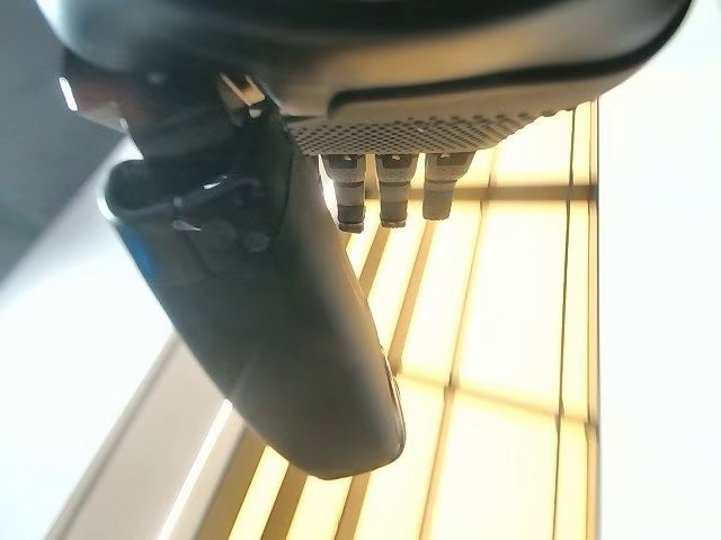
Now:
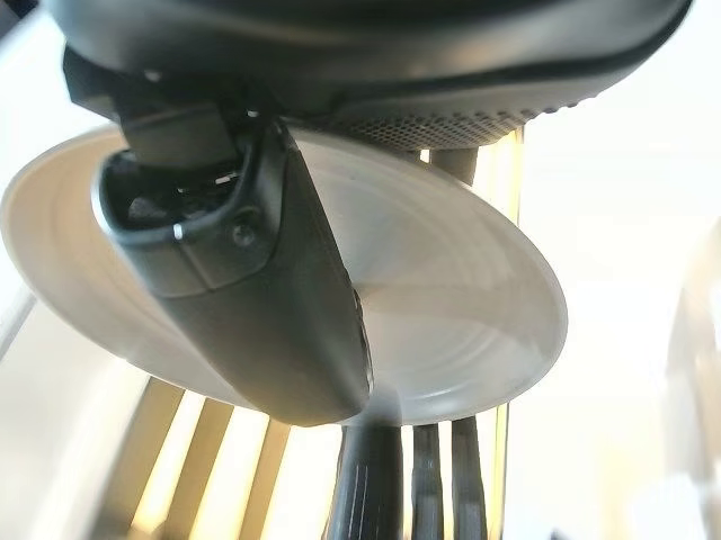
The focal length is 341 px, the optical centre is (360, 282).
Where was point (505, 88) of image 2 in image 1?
on the gripper
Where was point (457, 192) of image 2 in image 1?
moved
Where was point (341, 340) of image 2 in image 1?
moved
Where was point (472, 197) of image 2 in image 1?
moved
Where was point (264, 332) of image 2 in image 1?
on the gripper
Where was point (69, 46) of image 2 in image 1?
on the gripper
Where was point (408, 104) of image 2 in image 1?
on the gripper
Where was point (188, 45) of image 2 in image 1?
on the gripper
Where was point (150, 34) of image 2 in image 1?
on the gripper
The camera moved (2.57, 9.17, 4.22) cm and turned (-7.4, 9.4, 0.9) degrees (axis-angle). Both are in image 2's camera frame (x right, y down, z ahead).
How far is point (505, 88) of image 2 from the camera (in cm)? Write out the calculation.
Same point in image 1: it moves with the camera, so can't triangulate
Depth ≈ 5.7 cm
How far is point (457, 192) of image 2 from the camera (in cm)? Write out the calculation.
Same point in image 1: it moved, so can't triangulate
Depth ≈ 8.3 cm
